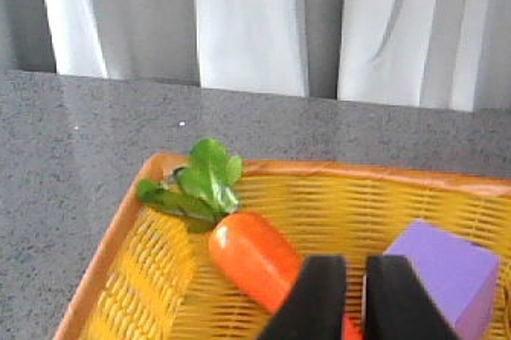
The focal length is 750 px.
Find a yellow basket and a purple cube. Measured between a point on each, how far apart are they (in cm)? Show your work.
Yellow basket: at (153, 305), depth ≈ 45.5 cm
Purple cube: at (455, 267), depth ≈ 44.0 cm
Offset in the image plane ≈ 18.2 cm
Depth offset = 45.5 - 44.0 = 1.5 cm
Distance = sqrt(offset in the image plane^2 + depth offset^2) = sqrt(18.2^2 + 1.5^2) = 18.3 cm
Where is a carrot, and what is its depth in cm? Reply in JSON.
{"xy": [252, 252], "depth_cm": 45.7}
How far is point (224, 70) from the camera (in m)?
0.70
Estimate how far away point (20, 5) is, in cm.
70.2
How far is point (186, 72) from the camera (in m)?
0.74
